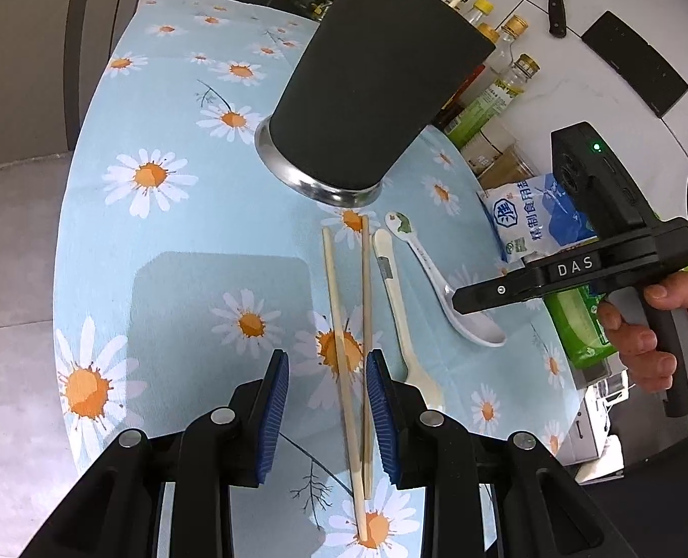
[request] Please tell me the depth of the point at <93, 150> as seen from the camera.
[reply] Close to 146 millimeters.
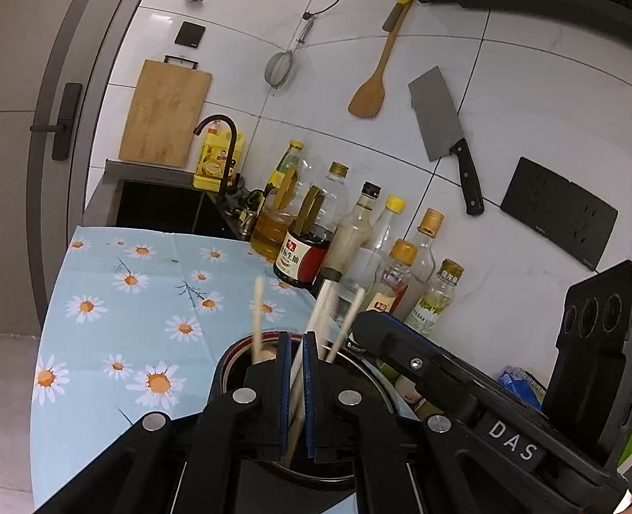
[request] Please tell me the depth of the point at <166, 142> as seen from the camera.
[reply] Close to 862 millimeters.
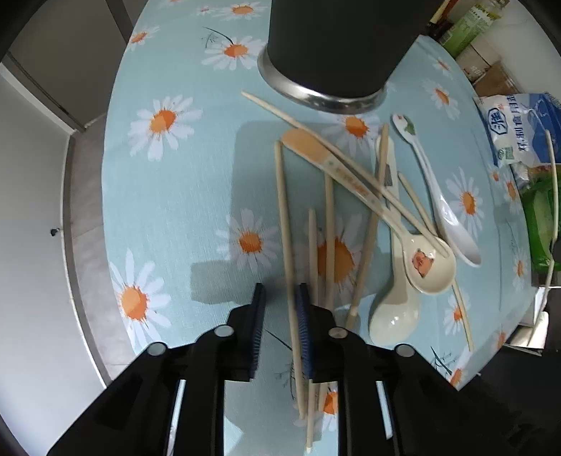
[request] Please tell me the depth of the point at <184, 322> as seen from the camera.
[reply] Close to 121 millimeters.
